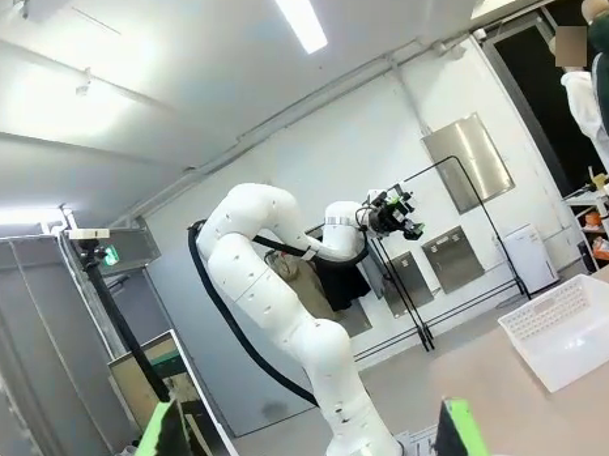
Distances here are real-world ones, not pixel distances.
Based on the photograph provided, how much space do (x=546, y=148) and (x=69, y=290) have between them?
4085 mm

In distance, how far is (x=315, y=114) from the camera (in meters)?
4.094

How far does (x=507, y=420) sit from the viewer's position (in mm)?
650

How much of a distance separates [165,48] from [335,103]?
2.084 m

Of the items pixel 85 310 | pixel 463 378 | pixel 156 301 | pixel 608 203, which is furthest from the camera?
pixel 156 301

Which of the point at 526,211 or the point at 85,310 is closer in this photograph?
the point at 85,310

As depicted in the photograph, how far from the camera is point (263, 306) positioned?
95.7cm

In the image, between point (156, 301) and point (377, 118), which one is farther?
point (156, 301)

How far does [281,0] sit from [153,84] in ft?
2.692

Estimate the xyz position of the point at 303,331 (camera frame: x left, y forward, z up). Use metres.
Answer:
(0.001, 0.953, -0.209)

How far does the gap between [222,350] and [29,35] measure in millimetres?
3276

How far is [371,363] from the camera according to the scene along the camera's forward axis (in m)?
4.171

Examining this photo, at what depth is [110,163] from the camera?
3067mm

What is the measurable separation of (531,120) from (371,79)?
143.3cm

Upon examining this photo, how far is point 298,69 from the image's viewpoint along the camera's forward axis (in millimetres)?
3222

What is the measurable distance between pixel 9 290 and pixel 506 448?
315.9 cm

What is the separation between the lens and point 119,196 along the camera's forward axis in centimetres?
368.1

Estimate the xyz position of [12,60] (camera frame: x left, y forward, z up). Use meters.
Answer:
(1.182, 1.613, 0.707)

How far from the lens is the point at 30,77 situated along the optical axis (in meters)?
1.774

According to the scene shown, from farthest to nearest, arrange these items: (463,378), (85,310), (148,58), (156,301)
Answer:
(156,301)
(85,310)
(148,58)
(463,378)

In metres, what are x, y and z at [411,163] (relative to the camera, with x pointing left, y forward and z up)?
(-0.900, 3.968, 0.551)

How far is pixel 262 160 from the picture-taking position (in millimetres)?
4182

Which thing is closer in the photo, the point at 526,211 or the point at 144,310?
the point at 526,211
